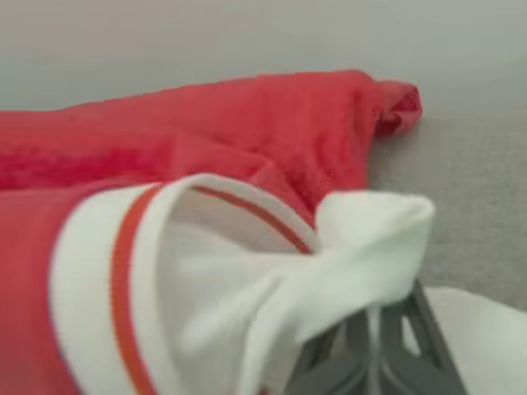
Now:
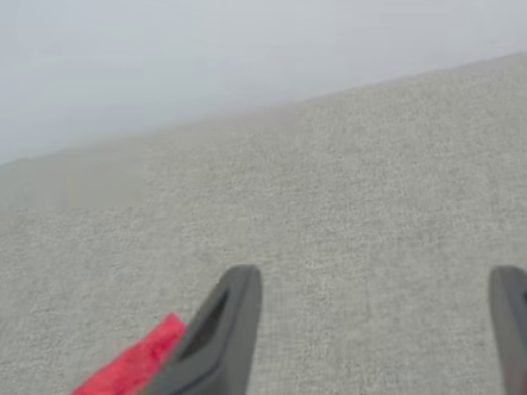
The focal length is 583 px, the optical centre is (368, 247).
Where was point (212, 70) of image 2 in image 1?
[220, 38]
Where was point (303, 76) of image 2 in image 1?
[370, 61]
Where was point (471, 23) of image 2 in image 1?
out of view
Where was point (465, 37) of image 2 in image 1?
out of view
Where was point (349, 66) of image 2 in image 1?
[448, 53]
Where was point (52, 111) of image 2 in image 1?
out of view
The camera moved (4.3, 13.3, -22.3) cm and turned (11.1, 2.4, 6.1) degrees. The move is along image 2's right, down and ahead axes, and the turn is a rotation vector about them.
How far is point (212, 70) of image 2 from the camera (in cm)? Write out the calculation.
Same point in image 1: (220, 38)
Lens distortion: small
With the camera's turn undone = (220, 38) rotated by (-11.1, -2.4, -6.1) degrees = (186, 174)
Disparity in y = 174 - 70 = 104 px
Pixels from centre = 174 - 247 = -73 px
Depth = (focal length * move down - pixels from centre * move ahead) / disparity = (583 * 13.3 - (-73) * (-22.3)) / 104 = (7753.9 - 1627.9) / 104 = 6126 / 104 = 58.9 cm
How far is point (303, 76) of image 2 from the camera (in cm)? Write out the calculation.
Same point in image 1: (370, 61)
Lens distortion: small
With the camera's turn undone = (370, 61) rotated by (-11.1, -2.4, -6.1) degrees = (333, 181)
Disparity in y = 181 - 76 = 105 px
Pixels from centre = 181 - 247 = -66 px
Depth = (focal length * move down - pixels from centre * move ahead) / disparity = (583 * 13.3 - (-66) * (-22.3)) / 105 = (7753.9 - 1471.8) / 105 = 6282.1 / 105 = 59.8 cm
